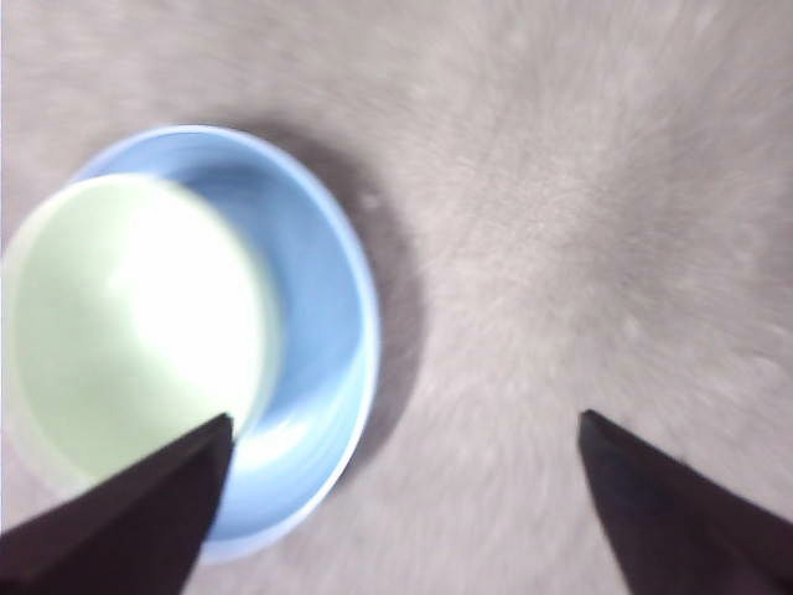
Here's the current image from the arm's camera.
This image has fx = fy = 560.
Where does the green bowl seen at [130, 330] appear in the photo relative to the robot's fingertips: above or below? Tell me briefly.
In the photo, the green bowl seen at [130, 330] is above the robot's fingertips.
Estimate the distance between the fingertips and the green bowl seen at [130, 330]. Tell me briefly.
About 0.21 m from the green bowl seen at [130, 330].
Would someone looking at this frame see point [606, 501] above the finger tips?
No.
